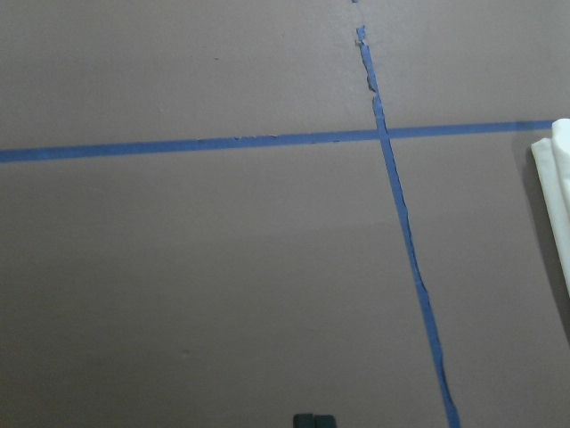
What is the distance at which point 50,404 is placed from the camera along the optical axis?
0.272 m

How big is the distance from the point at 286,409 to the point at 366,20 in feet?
1.205

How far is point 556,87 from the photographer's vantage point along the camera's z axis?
454 millimetres

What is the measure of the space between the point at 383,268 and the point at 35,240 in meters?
0.268

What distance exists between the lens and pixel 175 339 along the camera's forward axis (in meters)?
0.299

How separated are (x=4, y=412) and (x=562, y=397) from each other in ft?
1.419

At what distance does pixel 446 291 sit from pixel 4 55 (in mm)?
408

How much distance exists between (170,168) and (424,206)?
22.4 cm

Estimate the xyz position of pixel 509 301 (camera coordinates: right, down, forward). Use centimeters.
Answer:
(20.0, 7.6, 36.9)

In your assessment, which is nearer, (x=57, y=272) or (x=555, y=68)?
(x=57, y=272)

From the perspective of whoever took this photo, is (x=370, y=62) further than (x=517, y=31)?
No

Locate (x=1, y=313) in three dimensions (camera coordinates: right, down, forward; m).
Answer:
(-0.192, 0.066, 0.279)

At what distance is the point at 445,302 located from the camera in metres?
0.355

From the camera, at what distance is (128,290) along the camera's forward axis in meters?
0.301

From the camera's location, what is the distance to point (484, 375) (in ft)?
1.133

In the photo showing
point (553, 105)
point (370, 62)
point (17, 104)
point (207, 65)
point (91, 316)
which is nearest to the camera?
point (91, 316)

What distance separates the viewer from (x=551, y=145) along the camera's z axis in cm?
39.5

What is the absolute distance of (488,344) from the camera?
35.4cm

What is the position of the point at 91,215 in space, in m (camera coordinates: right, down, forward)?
(-0.144, -0.001, 0.308)

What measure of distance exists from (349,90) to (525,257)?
22.6 centimetres

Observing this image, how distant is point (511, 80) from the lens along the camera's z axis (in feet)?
1.450

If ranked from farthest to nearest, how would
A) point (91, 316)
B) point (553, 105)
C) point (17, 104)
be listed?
point (553, 105), point (17, 104), point (91, 316)
